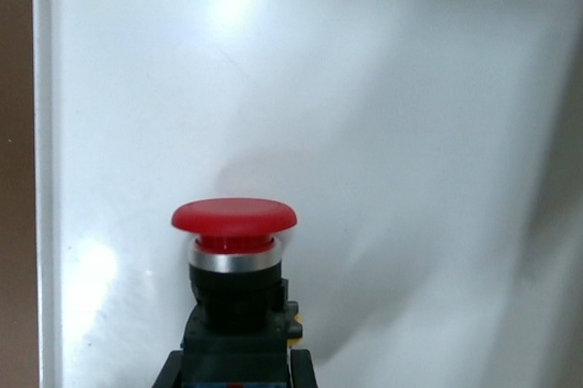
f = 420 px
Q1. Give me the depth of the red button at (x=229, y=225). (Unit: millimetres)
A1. 124 millimetres.

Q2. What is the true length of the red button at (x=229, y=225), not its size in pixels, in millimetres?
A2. 37 millimetres.

